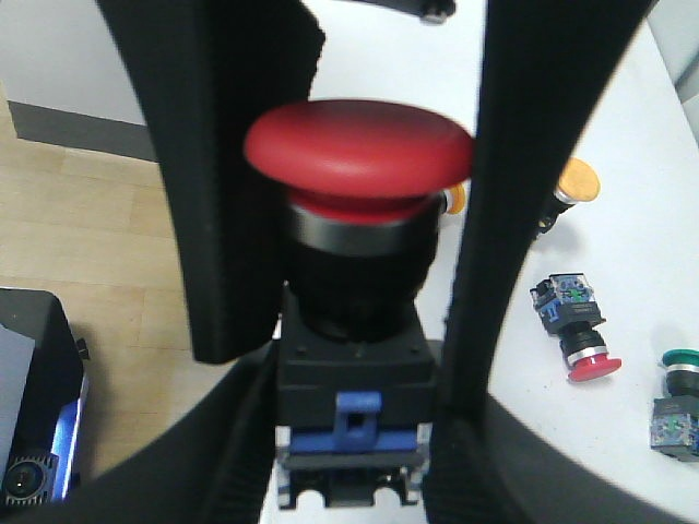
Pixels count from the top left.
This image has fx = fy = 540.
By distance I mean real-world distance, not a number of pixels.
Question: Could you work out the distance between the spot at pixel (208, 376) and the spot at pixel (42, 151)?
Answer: Roughly 62.7 centimeters in a straight line.

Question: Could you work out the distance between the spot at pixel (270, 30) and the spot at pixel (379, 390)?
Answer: Roughly 6.4 centimeters in a straight line.

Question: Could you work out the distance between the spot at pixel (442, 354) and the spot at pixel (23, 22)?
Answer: Roughly 112.1 centimeters in a straight line.

